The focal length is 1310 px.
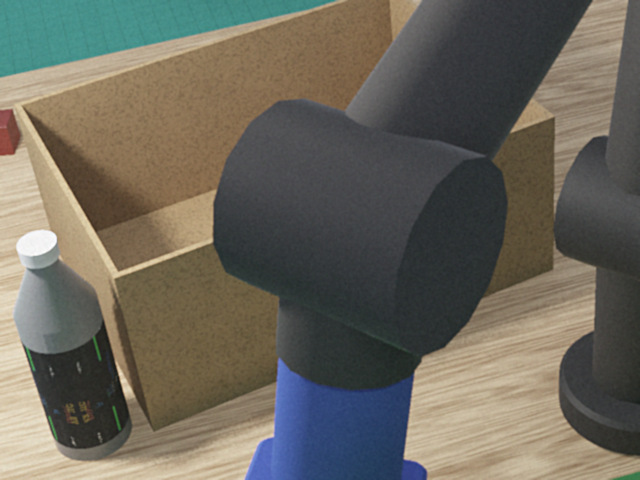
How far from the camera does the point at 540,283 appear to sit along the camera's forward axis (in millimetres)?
1209

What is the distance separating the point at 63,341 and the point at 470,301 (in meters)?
0.47

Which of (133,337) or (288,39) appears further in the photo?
(288,39)

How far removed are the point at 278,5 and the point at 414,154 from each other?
300.8cm

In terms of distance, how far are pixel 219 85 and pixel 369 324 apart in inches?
29.94

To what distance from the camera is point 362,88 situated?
632 millimetres

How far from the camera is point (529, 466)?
103.7 cm

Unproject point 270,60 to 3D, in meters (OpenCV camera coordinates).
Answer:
(-0.050, -0.181, 1.319)

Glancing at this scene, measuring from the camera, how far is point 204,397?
3.655 feet

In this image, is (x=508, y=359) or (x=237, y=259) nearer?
(x=237, y=259)

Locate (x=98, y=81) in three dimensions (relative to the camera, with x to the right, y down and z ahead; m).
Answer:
(-0.211, -0.151, 1.247)

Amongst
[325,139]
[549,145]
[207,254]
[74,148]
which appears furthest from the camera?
[74,148]

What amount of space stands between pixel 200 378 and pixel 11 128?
504 millimetres

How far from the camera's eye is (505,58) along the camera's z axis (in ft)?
2.05

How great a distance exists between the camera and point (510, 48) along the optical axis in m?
0.63

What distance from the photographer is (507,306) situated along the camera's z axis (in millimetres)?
1188

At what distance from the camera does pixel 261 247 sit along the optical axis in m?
0.60
